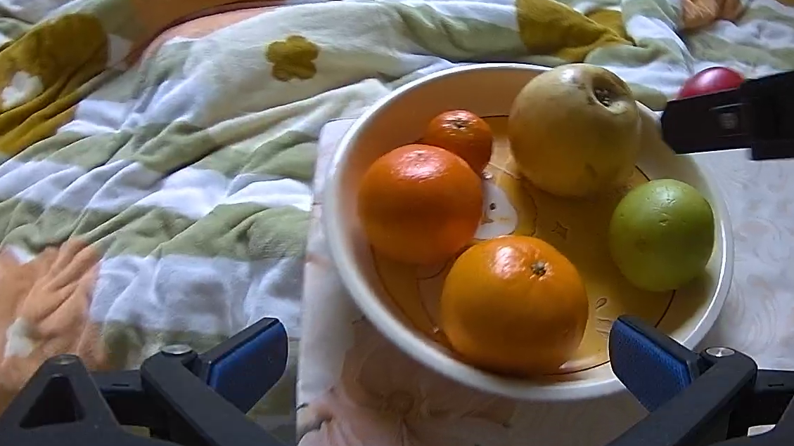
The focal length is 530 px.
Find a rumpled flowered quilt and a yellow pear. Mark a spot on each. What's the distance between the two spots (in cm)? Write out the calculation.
Rumpled flowered quilt: pixel (167, 79), depth ≈ 57.8 cm
Yellow pear: pixel (574, 131), depth ≈ 23.8 cm
Offset across the image ≈ 42.9 cm
Depth offset = 57.8 - 23.8 = 34.0 cm
Distance = √(offset across the image² + depth offset²) = √(42.9² + 34.0²) = 54.7 cm
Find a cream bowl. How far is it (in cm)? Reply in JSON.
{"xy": [342, 163], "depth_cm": 24.3}
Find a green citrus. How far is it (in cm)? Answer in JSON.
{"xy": [662, 234], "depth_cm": 21.0}
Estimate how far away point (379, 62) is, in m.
0.63
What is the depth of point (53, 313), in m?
0.41
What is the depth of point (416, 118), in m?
0.28
